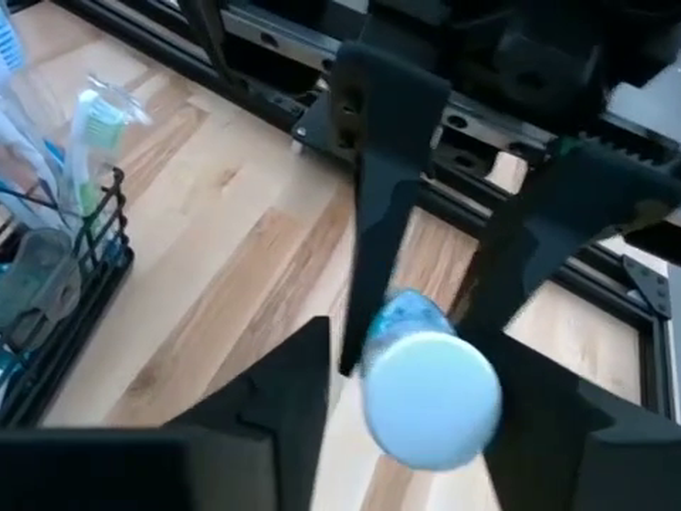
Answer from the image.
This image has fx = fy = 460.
Of the two, pixel x=294, y=477 and pixel x=443, y=239, the one nearest the camera is pixel x=294, y=477.
The range from the camera to pixel x=260, y=251 is 40 cm.
The depth at pixel x=328, y=426 is 33 cm.
